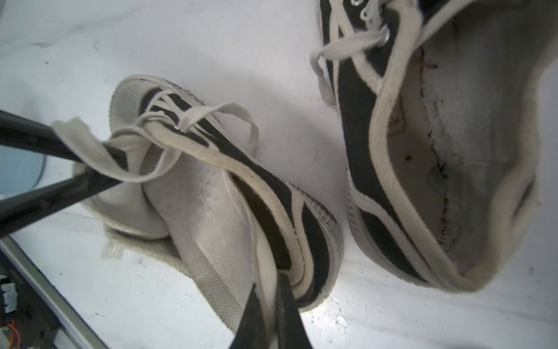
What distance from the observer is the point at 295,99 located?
175 mm

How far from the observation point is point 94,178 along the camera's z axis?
9.4 centimetres

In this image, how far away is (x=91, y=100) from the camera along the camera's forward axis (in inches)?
9.90

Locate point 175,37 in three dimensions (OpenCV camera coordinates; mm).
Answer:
(-106, -141, 217)

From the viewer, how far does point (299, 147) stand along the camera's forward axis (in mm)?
172

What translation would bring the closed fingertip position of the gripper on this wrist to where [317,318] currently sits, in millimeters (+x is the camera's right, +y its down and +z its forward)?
(38, 61, 67)

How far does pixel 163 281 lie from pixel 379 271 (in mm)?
209

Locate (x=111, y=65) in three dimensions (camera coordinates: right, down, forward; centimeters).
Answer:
(-20.0, -12.7, 24.4)

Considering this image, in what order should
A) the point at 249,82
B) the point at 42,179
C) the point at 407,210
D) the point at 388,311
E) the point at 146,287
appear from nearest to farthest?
the point at 407,210 < the point at 388,311 < the point at 249,82 < the point at 146,287 < the point at 42,179

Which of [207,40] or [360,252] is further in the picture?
[207,40]

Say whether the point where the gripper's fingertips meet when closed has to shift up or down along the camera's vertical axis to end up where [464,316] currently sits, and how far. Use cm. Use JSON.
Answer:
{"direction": "down", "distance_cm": 4.2}

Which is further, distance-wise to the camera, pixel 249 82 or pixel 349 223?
pixel 249 82

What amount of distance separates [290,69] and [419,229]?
15.4 cm

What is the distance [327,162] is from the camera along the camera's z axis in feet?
0.541

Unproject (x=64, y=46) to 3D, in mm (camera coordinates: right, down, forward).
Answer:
(-288, -165, 272)

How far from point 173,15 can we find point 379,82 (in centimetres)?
24.7

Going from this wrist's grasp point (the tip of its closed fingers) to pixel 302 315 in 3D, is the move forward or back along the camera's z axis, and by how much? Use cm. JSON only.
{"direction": "forward", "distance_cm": 7.0}

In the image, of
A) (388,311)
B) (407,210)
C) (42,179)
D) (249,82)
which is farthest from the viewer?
(42,179)

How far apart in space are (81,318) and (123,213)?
24.6cm

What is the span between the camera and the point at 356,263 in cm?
15.6

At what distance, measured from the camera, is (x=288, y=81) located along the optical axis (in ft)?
0.582

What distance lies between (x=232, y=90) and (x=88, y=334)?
31.7cm

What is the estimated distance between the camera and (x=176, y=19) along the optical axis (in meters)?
0.218

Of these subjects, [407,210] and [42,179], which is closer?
[407,210]

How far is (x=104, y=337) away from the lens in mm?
228

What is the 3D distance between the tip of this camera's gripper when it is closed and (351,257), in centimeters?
9.0

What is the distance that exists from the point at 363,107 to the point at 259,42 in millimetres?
146
